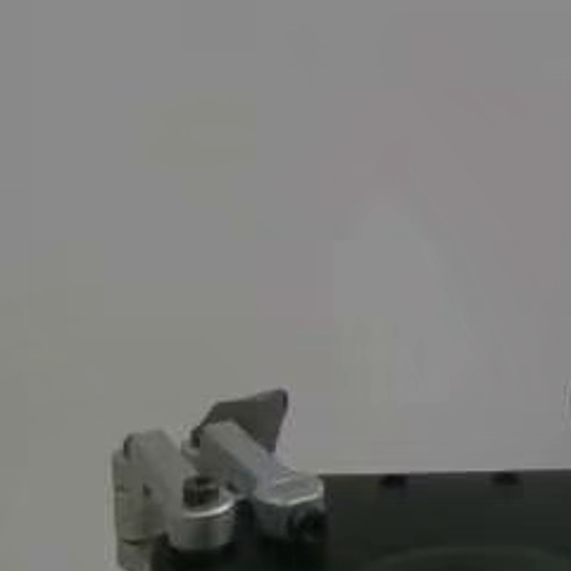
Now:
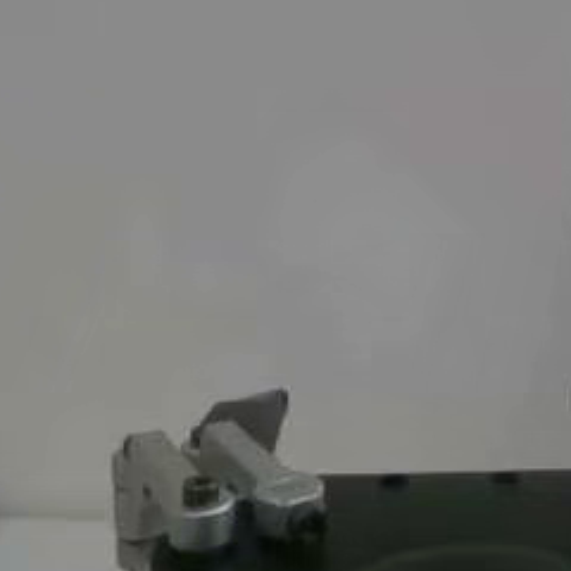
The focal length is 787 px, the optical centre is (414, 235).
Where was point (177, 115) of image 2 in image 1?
[234, 245]
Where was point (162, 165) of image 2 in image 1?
[223, 292]
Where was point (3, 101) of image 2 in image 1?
[79, 243]
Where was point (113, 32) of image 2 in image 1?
[173, 173]
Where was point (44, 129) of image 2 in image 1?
[115, 266]
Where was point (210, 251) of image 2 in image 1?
[270, 369]
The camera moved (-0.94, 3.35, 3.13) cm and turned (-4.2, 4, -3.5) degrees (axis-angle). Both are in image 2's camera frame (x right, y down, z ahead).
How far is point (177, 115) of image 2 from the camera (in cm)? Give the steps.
In image 1: (234, 245)
Lens distortion: small
Without the rotation = (234, 245) rotated by (4.2, -4, 3.5) degrees = (176, 174)
Disparity in y = 174 - 115 = 59 px
Pixels from centre = 174 - 235 = -61 px
Depth = (focal length × move down - pixels from centre × move ahead) / disparity = (787 × 3.35 - (-61) × 3.13) / 59 = (2636.45 - (-190.93)) / 59 = 2827.38 / 59 = 47.9 cm
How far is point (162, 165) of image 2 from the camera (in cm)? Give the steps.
In image 1: (223, 292)
Lens distortion: small
Without the rotation = (223, 292) rotated by (4.2, -4, 3.5) degrees = (163, 221)
Disparity in y = 221 - 165 = 56 px
Pixels from centre = 221 - 235 = -14 px
Depth = (focal length × move down - pixels from centre × move ahead) / disparity = (787 × 3.35 - (-14) × 3.13) / 56 = (2636.45 - (-43.82)) / 56 = 2680.27 / 56 = 47.9 cm
